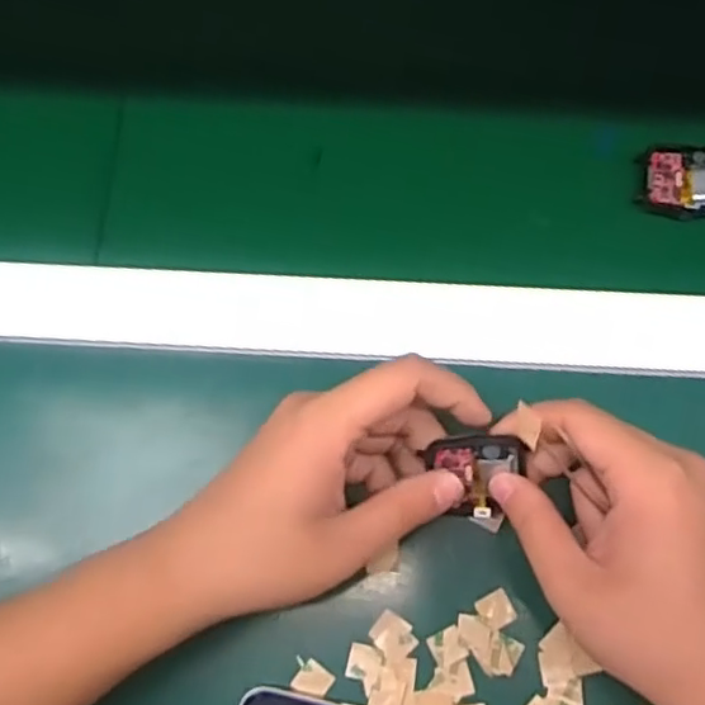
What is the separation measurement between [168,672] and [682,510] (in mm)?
244

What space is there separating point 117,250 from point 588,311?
0.30 m

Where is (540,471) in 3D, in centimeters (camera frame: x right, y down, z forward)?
(8.3, 5.2, 33.4)

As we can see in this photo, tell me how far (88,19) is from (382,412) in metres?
0.75

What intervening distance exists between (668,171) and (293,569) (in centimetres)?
27.5

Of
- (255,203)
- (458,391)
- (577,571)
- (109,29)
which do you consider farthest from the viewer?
(109,29)

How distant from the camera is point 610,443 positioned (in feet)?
0.95

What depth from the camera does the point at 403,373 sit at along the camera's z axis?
0.31 metres

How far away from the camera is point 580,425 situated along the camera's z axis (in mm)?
298

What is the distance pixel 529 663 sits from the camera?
342mm

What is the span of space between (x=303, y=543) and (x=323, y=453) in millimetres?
36

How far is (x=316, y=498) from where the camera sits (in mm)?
302

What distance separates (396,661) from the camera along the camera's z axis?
348 millimetres

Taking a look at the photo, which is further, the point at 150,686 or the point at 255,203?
the point at 255,203

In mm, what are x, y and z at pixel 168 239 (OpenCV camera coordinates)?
(-96, -59, 429)

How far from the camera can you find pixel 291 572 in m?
0.30

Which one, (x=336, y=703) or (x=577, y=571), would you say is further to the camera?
(x=336, y=703)

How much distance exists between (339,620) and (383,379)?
0.13 meters

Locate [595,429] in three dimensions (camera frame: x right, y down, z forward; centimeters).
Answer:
(9.4, 3.0, 29.4)

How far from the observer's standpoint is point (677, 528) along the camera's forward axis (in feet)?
0.89

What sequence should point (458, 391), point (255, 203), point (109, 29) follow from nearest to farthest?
point (458, 391) < point (255, 203) < point (109, 29)

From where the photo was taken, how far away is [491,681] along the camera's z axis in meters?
0.34

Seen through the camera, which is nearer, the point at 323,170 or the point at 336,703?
the point at 336,703
